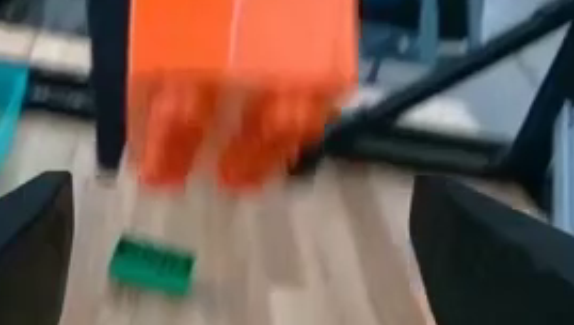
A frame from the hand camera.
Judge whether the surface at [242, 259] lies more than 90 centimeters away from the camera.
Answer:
no
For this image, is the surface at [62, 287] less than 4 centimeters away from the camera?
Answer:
no
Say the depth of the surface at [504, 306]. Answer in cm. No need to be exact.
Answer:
Close to 9 centimeters.
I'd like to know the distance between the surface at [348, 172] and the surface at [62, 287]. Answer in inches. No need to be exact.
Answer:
I'd say 26 inches.
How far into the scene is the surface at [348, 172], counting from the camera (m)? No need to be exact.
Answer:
0.76 meters or so.
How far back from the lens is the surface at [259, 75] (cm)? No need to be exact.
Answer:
That's 10 centimeters.
